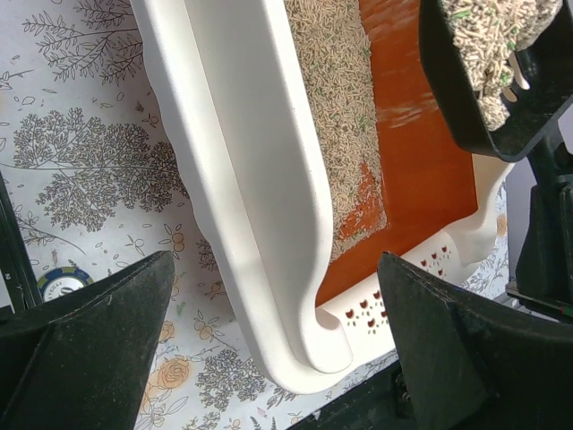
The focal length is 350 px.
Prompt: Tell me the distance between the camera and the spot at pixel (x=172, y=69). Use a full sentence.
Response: From the lens, the spot at pixel (x=172, y=69) is about 7.0 inches away.

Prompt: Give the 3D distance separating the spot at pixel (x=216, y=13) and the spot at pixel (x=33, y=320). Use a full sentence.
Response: The spot at pixel (x=216, y=13) and the spot at pixel (x=33, y=320) sit about 5.9 inches from each other.

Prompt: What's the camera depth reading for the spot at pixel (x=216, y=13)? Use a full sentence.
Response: The estimated depth of the spot at pixel (x=216, y=13) from the camera is 6.5 inches.

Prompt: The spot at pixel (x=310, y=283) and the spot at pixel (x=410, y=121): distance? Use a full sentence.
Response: The estimated distance from the spot at pixel (x=410, y=121) to the spot at pixel (x=310, y=283) is 10.4 inches.

